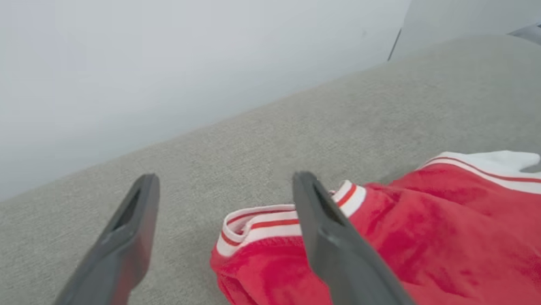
Tell me the distance from the camera to the surface at column 393, row 237. In inches, please. Say it as you would aloud.
eight inches
Estimate how far from the lens the surface at column 22, row 22 is. In inches, please. Say it as you would aloud.
twelve inches
From this vantage point, how far off is the surface at column 114, row 73? In inches, please. Say it as you would aloud.
sixteen inches
How far away does the surface at column 474, row 90 sit from the point where this was shot? In inches, please. Say it as you would aloud.
eighteen inches
